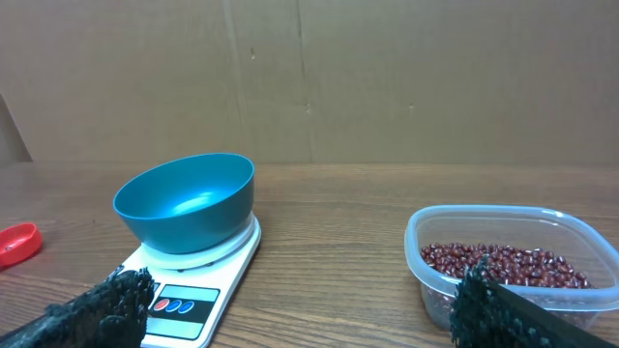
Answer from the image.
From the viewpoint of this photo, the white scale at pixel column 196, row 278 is 33.9 centimetres away.
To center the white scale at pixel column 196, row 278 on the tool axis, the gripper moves 12.1 centimetres left and 17.5 centimetres down.
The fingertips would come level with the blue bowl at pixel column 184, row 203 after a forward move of 31.7 centimetres.
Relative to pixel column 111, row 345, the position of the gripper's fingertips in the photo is higher.
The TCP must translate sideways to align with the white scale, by 12.1 centimetres left.
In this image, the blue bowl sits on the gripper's left.
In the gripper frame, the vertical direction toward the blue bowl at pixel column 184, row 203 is down.
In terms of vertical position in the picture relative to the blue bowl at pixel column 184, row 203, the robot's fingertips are further down.
